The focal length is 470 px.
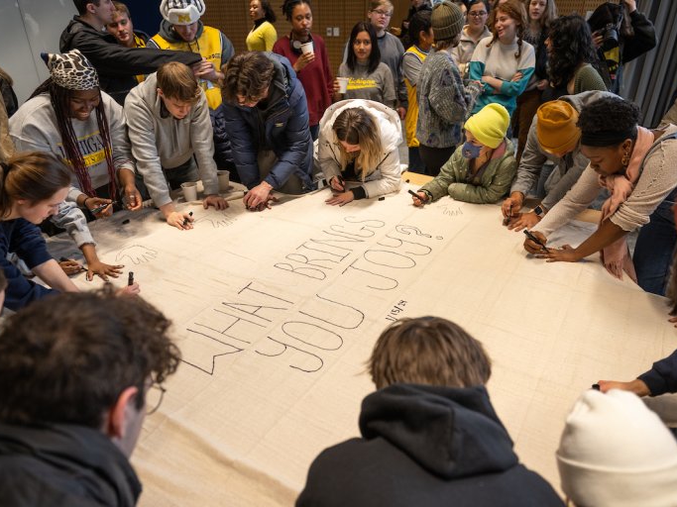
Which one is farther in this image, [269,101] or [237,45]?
[237,45]

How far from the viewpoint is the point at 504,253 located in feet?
6.13

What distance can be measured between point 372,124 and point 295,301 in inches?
42.2

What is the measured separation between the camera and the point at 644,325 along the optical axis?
56.9 inches

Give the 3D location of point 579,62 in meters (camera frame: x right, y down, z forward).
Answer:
(1.25, -0.99, 2.43)

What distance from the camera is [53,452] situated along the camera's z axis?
0.58 m

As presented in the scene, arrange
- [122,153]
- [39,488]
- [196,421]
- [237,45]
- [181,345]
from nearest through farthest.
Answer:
[39,488] < [196,421] < [181,345] < [122,153] < [237,45]

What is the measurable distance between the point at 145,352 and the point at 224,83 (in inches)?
67.2

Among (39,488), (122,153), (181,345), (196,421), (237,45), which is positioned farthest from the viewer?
(237,45)

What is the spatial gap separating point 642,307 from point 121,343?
1.56 m

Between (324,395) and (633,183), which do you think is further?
(633,183)

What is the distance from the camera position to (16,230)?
1523 mm

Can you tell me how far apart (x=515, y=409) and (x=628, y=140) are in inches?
41.0

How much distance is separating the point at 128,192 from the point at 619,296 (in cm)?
204

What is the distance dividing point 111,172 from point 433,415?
2020mm

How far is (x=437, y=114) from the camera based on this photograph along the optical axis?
2.70 metres

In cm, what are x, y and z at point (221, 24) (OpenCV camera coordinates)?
(-167, -328, 666)

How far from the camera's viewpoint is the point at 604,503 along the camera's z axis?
692 mm

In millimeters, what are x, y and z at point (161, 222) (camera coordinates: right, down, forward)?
(-837, -147, 2193)

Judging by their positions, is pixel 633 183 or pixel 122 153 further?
pixel 122 153

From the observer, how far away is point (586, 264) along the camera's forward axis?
69.8 inches

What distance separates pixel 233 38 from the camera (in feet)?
22.0

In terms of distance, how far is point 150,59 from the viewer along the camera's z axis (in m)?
2.33
